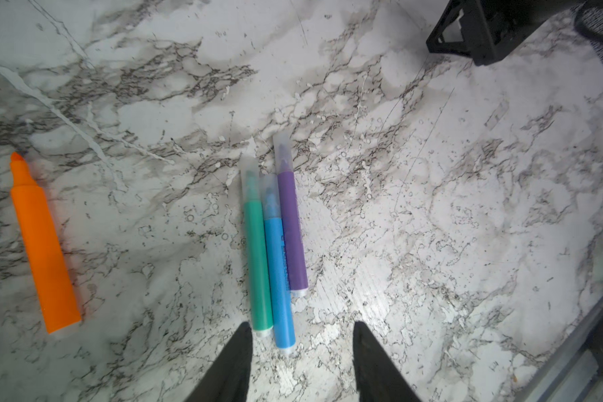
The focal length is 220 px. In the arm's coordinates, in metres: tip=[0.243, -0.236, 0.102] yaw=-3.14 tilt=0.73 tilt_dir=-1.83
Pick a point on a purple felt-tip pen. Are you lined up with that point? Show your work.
Purple felt-tip pen: at (298, 281)
Spot straight below the gripper: (276, 299)
Gap right in the picture ≈ 0.017 m
Gap up in the picture ≈ 0.012 m
Picture right, in the arm's axes = (cos(yaw), sin(yaw)) = (cos(-3.14), sin(-3.14)) = (-1.000, -0.002)
Picture up, in the arm's axes = (-sin(yaw), cos(yaw)) = (0.002, -1.000)
Move = gap right · picture right + gap up · picture up = 0.017 · (-1.000, -0.002) + 0.012 · (0.002, -1.000) = (-0.017, -0.012) m
New position = tip + move = (0.243, -0.236) + (-0.017, -0.012) = (0.226, -0.248) m
Distance to move = √((-0.017)² + (-0.012)²) = 0.021 m
Lined up (within 0.02 m)? 0.021 ≥ 0.02, so no
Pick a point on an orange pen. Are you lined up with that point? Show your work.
Orange pen: at (57, 299)
Spot straight below the gripper: (276, 299)
Gap right in the picture ≈ -0.142 m
Gap up in the picture ≈ 0.004 m
Picture right, in the arm's axes = (cos(yaw), sin(yaw)) = (cos(-3.14), sin(-3.14)) = (-1.000, -0.002)
Picture up, in the arm's axes = (-sin(yaw), cos(yaw)) = (0.002, -1.000)
Move = gap right · picture right + gap up · picture up = -0.142 · (-1.000, -0.002) + 0.004 · (0.002, -1.000) = (0.142, -0.004) m
New position = tip + move = (0.243, -0.236) + (0.142, -0.004) = (0.385, -0.240) m
Distance to move = √(0.142² + (-0.004)²) = 0.142 m
Lined up (within 0.02 m)? 0.142 ≥ 0.02, so no
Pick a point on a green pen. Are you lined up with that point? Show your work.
Green pen: at (249, 166)
Spot straight below the gripper: (276, 299)
Gap right in the picture ≈ -0.025 m
Gap up in the picture ≈ 0.103 m
Picture right, in the arm's axes = (cos(yaw), sin(yaw)) = (cos(-3.14), sin(-3.14)) = (-1.000, -0.002)
Picture up, in the arm's axes = (-sin(yaw), cos(yaw)) = (0.002, -1.000)
Move = gap right · picture right + gap up · picture up = -0.025 · (-1.000, -0.002) + 0.103 · (0.002, -1.000) = (0.025, -0.103) m
New position = tip + move = (0.243, -0.236) + (0.025, -0.103) = (0.268, -0.339) m
Distance to move = √(0.025² + (-0.103)²) = 0.106 m
Lined up (within 0.02 m)? 0.106 ≥ 0.02, so no
